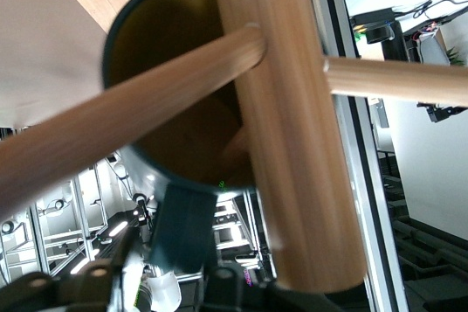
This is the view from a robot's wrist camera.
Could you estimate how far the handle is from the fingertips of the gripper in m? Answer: Distance is 0.067 m.
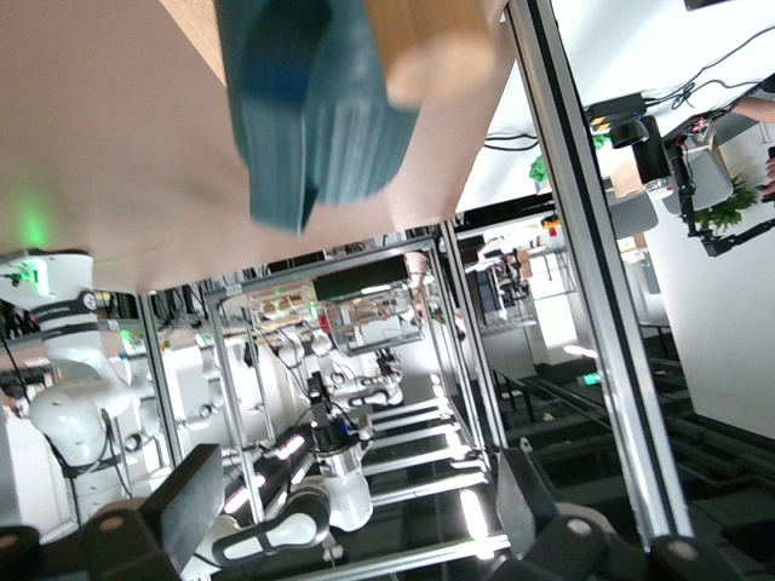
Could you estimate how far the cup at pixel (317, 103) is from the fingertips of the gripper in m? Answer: Distance is 0.121 m.
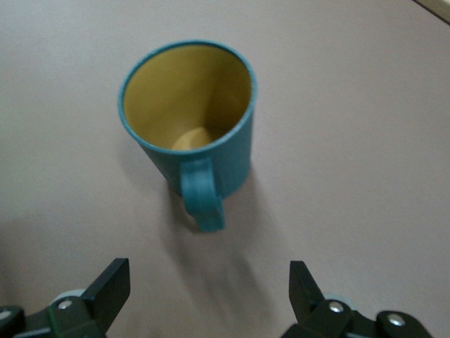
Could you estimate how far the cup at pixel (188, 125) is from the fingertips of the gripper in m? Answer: Distance is 0.134 m.
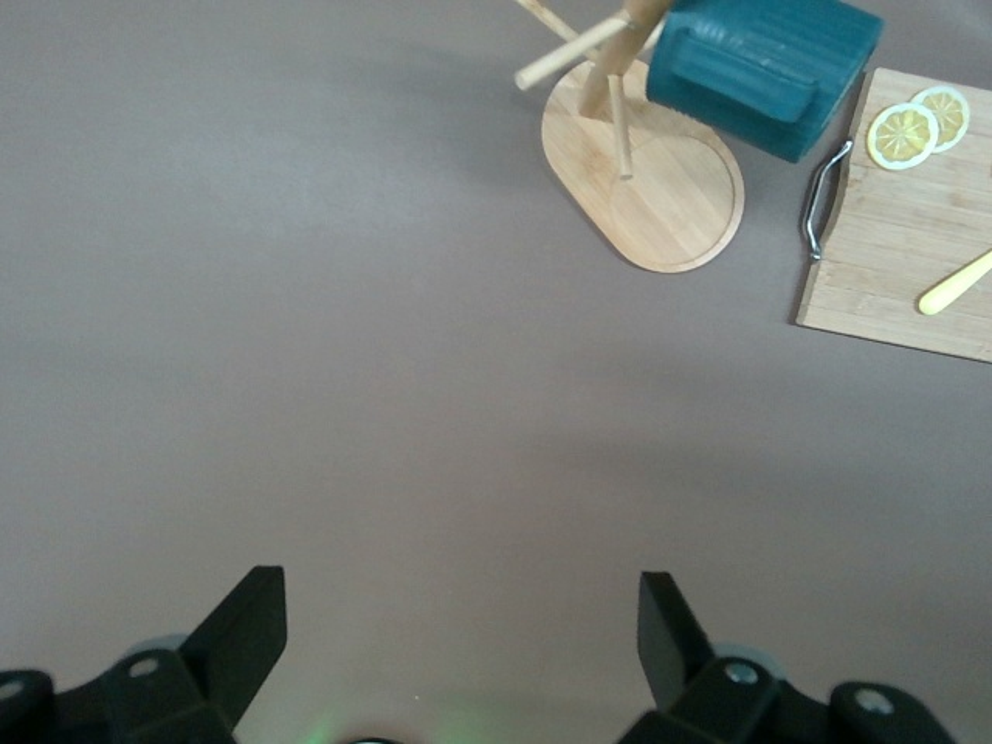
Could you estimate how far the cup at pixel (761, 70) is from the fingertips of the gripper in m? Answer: Distance is 0.278 m.
